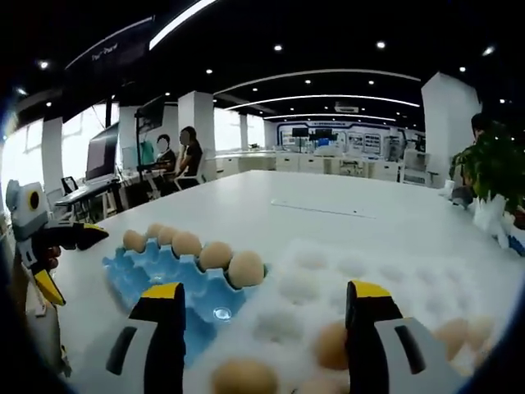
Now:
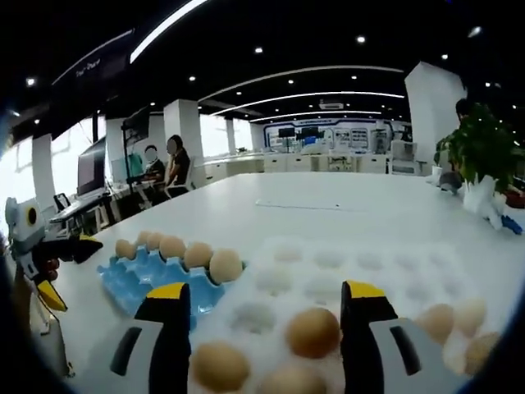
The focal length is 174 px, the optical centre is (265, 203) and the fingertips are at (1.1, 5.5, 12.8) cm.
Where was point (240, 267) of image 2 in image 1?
[262, 271]
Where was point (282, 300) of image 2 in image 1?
[308, 309]
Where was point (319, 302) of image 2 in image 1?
[342, 312]
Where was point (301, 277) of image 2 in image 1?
[326, 285]
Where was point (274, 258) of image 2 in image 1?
[298, 264]
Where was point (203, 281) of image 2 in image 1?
[221, 284]
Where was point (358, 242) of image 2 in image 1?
[375, 250]
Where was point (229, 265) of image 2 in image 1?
[250, 268]
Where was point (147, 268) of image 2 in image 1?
[157, 264]
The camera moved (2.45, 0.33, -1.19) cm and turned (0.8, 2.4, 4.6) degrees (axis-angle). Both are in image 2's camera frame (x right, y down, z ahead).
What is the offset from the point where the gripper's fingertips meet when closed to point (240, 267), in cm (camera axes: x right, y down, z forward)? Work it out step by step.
Same point in image 1: (262, 271)
Lens distortion: too large to triangulate
Estimated depth: about 19.2 cm
Right of the camera: about -2.8 cm
Down from the camera: about 7.4 cm
From the fingertips = (right, down, depth) - fingertips = (-2.8, 7.4, 19.2) - (1.1, 5.5, 12.8) = (-3.9, 1.9, 6.4) cm
Between the fingers? no
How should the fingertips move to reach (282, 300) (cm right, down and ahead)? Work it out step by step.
Same point in image 1: (308, 309)
Lens distortion: too large to triangulate
Estimated depth: about 14.4 cm
Right of the camera: about 1.6 cm
Down from the camera: about 9.0 cm
From the fingertips = (right, down, depth) - fingertips = (1.6, 9.0, 14.4) - (1.1, 5.5, 12.8) = (0.5, 3.5, 1.6) cm
Between the fingers? no
